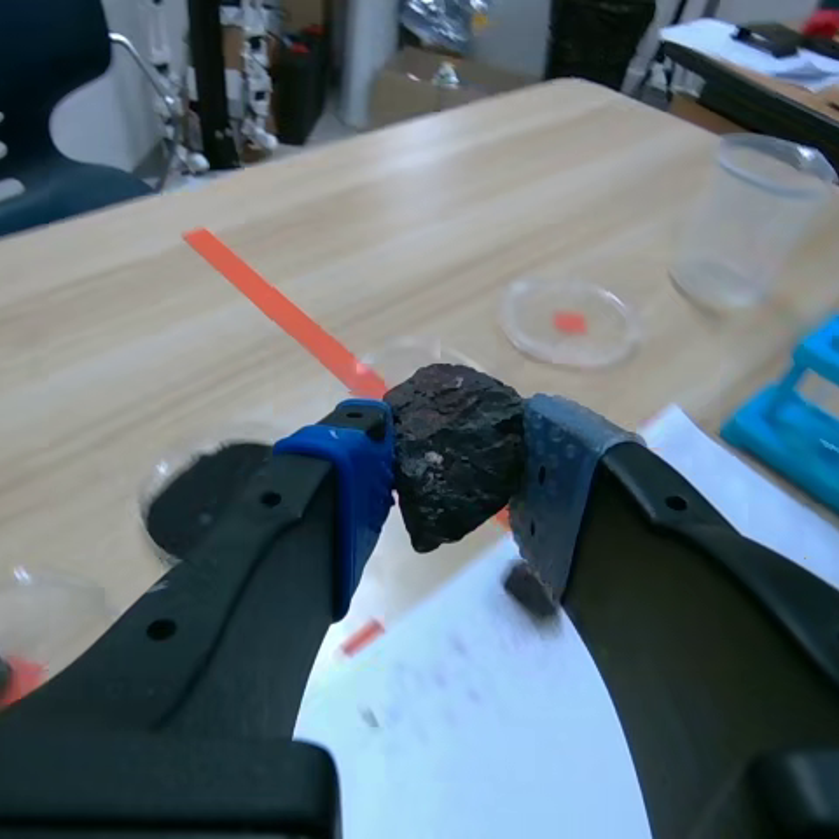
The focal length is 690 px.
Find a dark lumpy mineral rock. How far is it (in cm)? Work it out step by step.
Location: (460, 420)
Edges: (450, 366), (470, 533)
Span in pixels = √((470 - 450)² + (533 - 366)²) = 168 px
True span ≈ 3.4 cm
Depth = focal length × true span / span in pixels = 690 × 3.4 / 168 = 14.0 cm
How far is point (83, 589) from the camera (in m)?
0.29
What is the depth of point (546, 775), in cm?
25.9
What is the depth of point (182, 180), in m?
1.82
